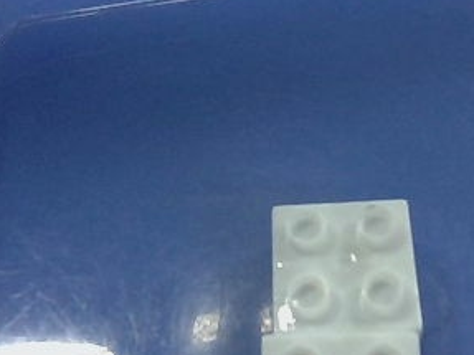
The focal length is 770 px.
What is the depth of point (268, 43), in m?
0.236
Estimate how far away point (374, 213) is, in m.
0.175
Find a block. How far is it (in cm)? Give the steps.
Position in the image: (342, 256)
Edges: (273, 265), (413, 265)
Size in pixels = 413 − 273 = 140 px
Real size ≈ 3.1 cm
Distance from the camera = focal length × real size / size in pixels = 770 × 3.1 / 140 = 17.1 cm
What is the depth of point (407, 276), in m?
0.167
